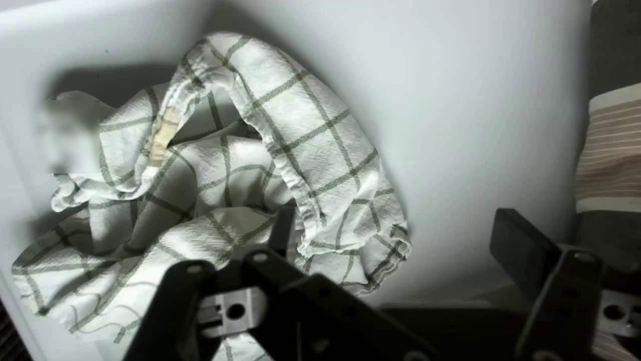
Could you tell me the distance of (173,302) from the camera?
3.70 inches

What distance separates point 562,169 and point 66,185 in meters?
0.41

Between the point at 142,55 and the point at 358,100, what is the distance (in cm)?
16.2

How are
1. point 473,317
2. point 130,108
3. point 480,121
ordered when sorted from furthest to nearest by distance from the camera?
point 480,121, point 130,108, point 473,317

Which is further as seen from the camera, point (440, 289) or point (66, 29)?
point (440, 289)

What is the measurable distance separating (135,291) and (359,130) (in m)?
0.20

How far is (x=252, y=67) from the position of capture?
9.63 inches

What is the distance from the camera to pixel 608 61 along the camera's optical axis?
26.6cm

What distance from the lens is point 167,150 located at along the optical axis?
264mm

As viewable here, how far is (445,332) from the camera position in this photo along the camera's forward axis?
87mm

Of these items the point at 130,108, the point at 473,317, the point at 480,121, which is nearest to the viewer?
the point at 473,317

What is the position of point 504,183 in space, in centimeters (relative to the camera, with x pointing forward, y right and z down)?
(33.8, 16.7, 0.2)

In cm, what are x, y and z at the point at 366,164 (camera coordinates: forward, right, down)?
(28.1, 3.3, -1.3)

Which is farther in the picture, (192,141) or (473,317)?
(192,141)

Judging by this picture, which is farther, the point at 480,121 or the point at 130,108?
the point at 480,121

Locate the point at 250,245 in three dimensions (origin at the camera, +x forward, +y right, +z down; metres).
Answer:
(0.255, -0.050, 0.044)

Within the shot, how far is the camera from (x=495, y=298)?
36.3 centimetres

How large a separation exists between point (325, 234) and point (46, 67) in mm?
230

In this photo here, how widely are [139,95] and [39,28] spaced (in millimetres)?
80

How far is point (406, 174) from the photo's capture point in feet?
1.05

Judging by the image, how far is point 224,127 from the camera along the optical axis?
11.21 inches

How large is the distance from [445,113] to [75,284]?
0.32m

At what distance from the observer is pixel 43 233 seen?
27.6 cm
